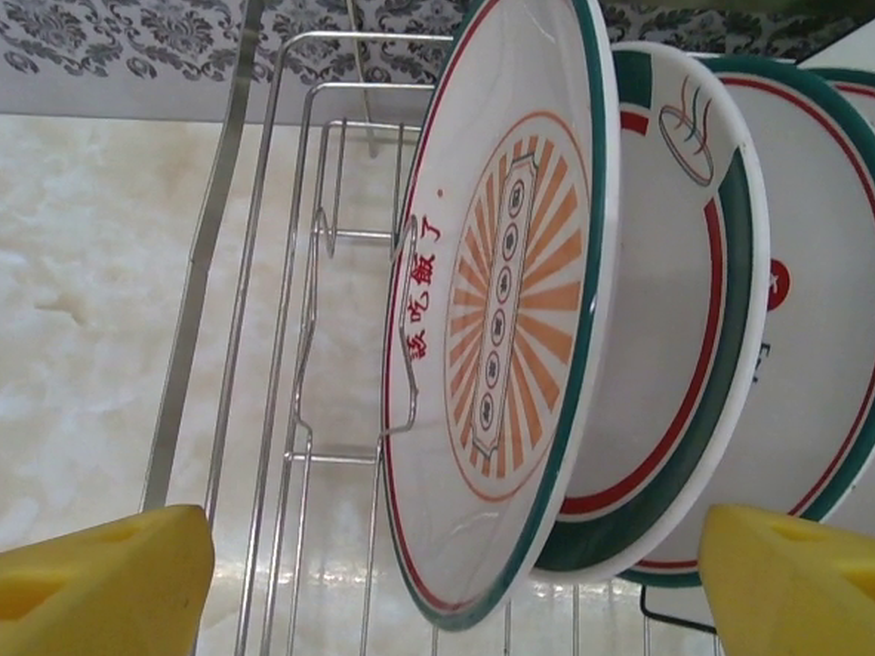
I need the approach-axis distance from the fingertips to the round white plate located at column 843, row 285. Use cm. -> 7.1 cm.
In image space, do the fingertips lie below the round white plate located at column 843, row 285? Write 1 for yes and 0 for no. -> 1.
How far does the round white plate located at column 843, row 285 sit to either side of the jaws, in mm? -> Right by 103 mm.
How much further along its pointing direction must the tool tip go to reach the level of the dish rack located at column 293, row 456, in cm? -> 15.7 cm.
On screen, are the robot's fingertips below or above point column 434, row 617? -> Above.
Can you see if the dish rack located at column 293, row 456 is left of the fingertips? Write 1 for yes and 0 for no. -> 1
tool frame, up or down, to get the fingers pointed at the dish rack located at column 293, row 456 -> Down.
